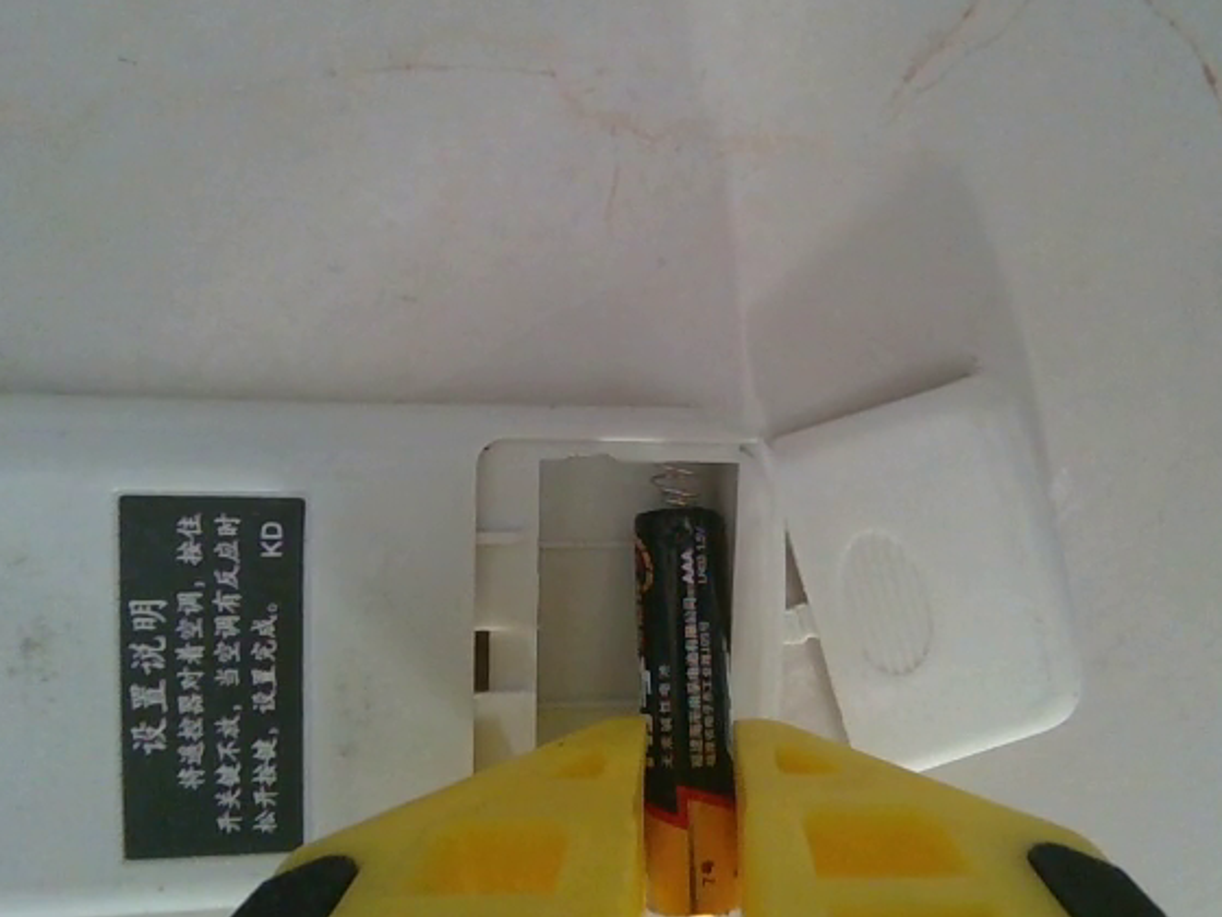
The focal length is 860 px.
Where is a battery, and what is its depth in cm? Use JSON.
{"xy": [684, 621], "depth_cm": 9.3}
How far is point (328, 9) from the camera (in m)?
0.099
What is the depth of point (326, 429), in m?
0.086
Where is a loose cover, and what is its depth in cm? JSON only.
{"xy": [928, 588], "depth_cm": 11.0}
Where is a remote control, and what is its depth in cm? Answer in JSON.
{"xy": [306, 577], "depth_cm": 8.6}
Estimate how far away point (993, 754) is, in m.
0.120
